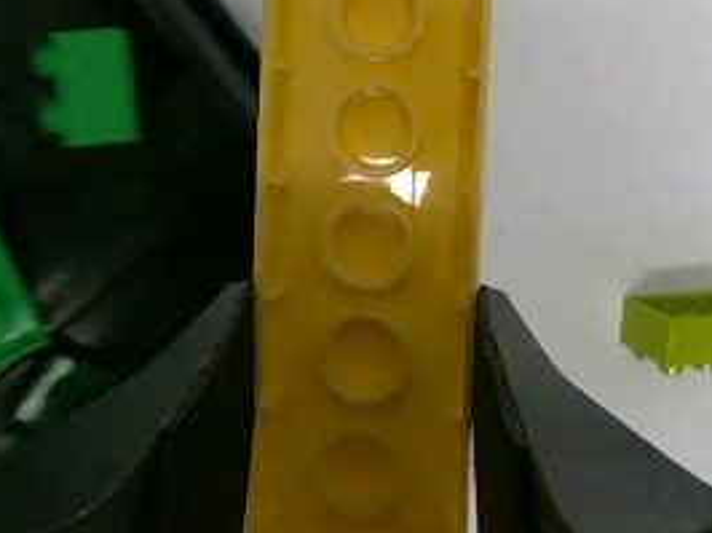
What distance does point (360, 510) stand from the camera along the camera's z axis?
5.56 inches

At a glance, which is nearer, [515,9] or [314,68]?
[314,68]

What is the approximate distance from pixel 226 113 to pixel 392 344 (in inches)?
7.17

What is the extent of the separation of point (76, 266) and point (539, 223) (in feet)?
0.54

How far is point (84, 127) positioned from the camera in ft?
0.95

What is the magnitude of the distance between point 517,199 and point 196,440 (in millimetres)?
292

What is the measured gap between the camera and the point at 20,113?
1.032 feet

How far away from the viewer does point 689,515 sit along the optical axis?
0.07 m

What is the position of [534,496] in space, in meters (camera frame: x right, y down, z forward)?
(0.014, 0.017, 0.081)

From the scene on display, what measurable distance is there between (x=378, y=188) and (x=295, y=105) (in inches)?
0.60

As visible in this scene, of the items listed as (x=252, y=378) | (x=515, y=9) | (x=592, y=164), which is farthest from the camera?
(x=592, y=164)

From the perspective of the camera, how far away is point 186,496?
9.2 centimetres

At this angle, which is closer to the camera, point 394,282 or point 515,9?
point 394,282

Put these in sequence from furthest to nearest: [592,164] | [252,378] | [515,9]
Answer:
[592,164] > [515,9] > [252,378]

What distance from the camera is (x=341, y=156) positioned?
13.4cm

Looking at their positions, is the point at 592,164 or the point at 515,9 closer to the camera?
the point at 515,9

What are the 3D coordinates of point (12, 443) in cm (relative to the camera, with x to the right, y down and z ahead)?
(-10.6, 5.4, 33.5)

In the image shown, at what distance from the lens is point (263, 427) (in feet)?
0.46

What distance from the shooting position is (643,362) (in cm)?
41.3

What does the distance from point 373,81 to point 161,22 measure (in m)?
0.16

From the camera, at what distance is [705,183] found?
1.322 feet

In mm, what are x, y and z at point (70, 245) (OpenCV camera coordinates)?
(-88, -7, 328)

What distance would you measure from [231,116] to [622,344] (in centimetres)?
18.9
